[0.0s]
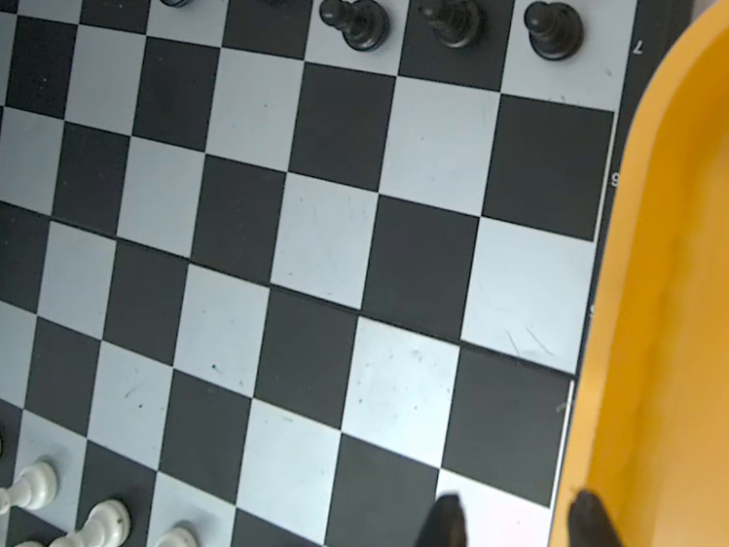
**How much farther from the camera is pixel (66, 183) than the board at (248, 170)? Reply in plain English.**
The front-to-back separation from the board at (248, 170) back to pixel (66, 183) is 4.7 centimetres.

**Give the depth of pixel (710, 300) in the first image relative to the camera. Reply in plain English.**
The estimated depth of pixel (710, 300) in the first image from the camera is 17.5 centimetres.

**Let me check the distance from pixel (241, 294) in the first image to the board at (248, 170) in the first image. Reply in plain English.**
Measured in 3D, the distance from pixel (241, 294) in the first image to the board at (248, 170) in the first image is 4.0 centimetres.

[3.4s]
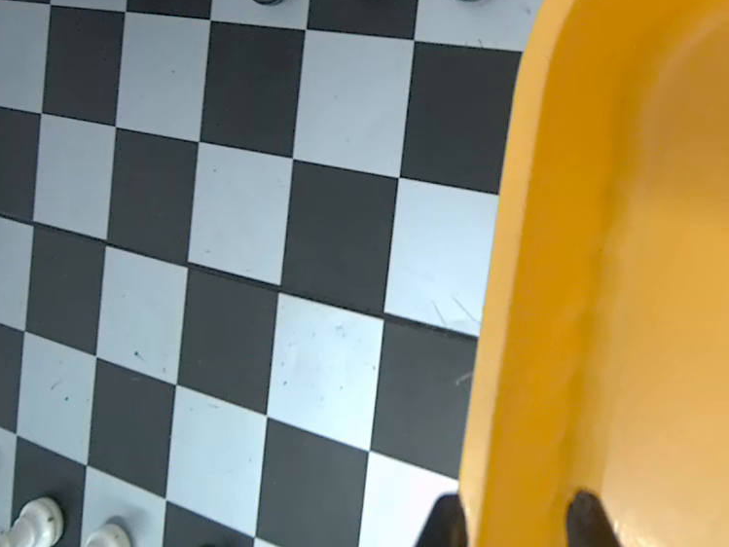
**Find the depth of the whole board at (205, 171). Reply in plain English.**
In camera coordinates, the whole board at (205, 171) has a depth of 21.7 centimetres.

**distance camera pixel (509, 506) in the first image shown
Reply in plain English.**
The camera's distance to pixel (509, 506) in the first image shown comes out to 19.9 centimetres.

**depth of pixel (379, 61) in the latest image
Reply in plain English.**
The range from the camera to pixel (379, 61) in the latest image is 17.9 centimetres.

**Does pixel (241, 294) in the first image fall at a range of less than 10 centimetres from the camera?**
no

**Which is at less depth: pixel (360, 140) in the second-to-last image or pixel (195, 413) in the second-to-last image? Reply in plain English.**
Looking at pixel (360, 140) in the second-to-last image and pixel (195, 413) in the second-to-last image, what sits nearer the lens is pixel (360, 140) in the second-to-last image.

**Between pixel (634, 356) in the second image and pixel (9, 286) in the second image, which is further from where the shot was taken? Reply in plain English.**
Depth comparison of pixel (9, 286) in the second image and pixel (634, 356) in the second image: the farther is pixel (9, 286) in the second image.

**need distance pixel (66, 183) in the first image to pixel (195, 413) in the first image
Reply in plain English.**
Straight-line distance, pixel (66, 183) in the first image to pixel (195, 413) in the first image: 10.0 centimetres.

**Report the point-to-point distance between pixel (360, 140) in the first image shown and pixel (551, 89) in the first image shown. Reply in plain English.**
The 3D distance between pixel (360, 140) in the first image shown and pixel (551, 89) in the first image shown comes to 6.5 centimetres.

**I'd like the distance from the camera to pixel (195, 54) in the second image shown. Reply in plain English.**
Pixel (195, 54) in the second image shown sits 21.3 centimetres from the camera.

